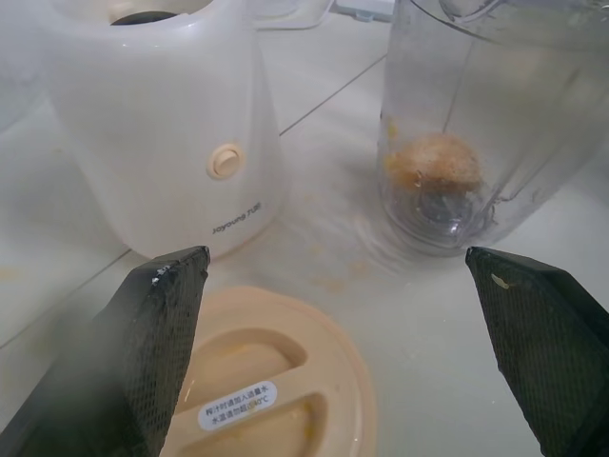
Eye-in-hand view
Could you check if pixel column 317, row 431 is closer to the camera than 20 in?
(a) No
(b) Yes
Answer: b
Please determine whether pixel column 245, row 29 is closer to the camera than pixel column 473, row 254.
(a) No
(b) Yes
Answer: a
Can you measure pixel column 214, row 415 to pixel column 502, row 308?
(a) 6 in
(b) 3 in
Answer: a
